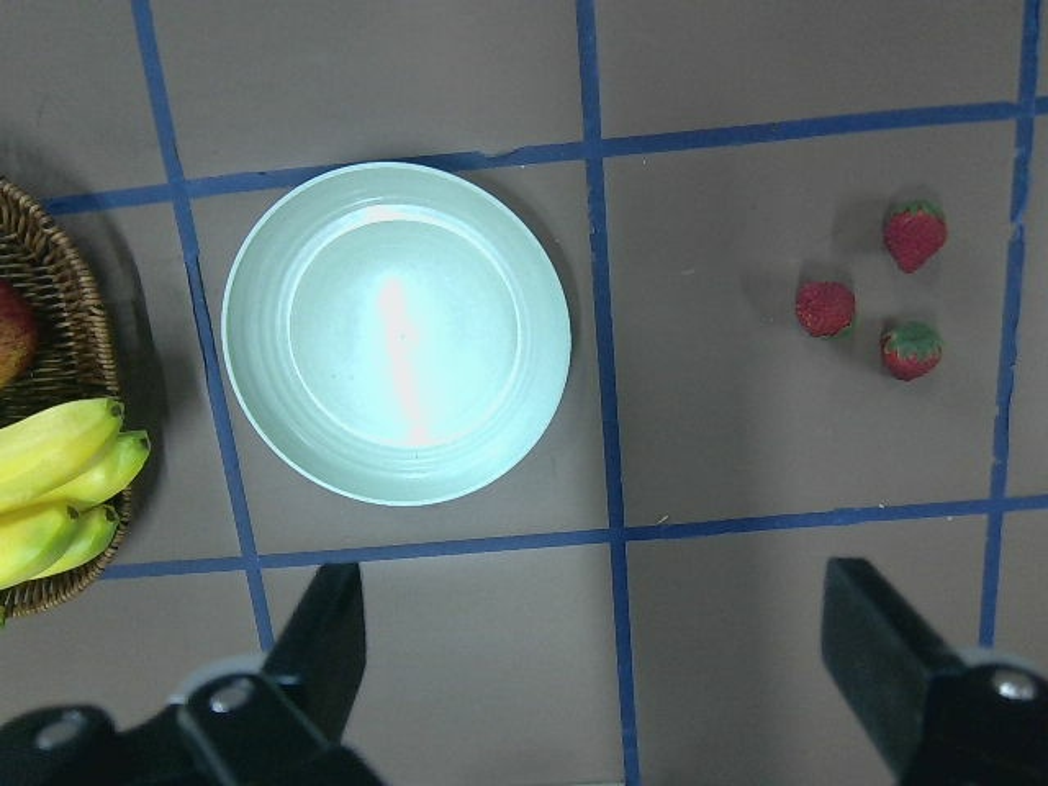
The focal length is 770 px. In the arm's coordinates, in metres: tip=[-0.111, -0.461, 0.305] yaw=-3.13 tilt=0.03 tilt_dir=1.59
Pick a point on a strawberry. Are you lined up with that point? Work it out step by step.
Strawberry: pixel (914, 228)
Going straight down, the gripper lands at: (568, 339)
Offset right in the picture ~ 0.186 m
Offset up in the picture ~ 0.058 m
Picture right, in the arm's axes = (cos(yaw), sin(yaw)) = (cos(-3.13), sin(-3.13)) = (-1.000, -0.012)
Picture up, in the arm's axes = (-sin(yaw), cos(yaw)) = (0.012, -1.000)
Move = offset right * picture right + offset up * picture up = 0.186 * (-1.000, -0.012) + 0.058 * (0.012, -1.000) = (-0.185, -0.060) m
New position = tip + move = (-0.111, -0.461) + (-0.185, -0.060) = (-0.296, -0.521) m
Length of the move = sqrt((-0.185)**2 + (-0.060)**2) = 0.194 m
Lined up (within 0.02 m)? 0.194 >= 0.02, so no
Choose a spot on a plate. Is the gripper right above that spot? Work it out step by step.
Plate: pixel (398, 328)
Going straight down, the gripper lands at: (568, 339)
Offset right in the picture ~ -0.099 m
Offset up in the picture ~ 0.006 m
Picture right, in the arm's axes = (cos(yaw), sin(yaw)) = (cos(-3.13), sin(-3.13)) = (-1.000, -0.012)
Picture up, in the arm's axes = (-sin(yaw), cos(yaw)) = (0.012, -1.000)
Move = offset right * picture right + offset up * picture up = -0.099 * (-1.000, -0.012) + 0.006 * (0.012, -1.000) = (0.099, -0.005) m
New position = tip + move = (-0.111, -0.461) + (0.099, -0.005) = (-0.012, -0.466) m
Length of the move = sqrt(0.099**2 + (-0.005)**2) = 0.099 m
Lined up (within 0.02 m)? 0.099 >= 0.02, so no
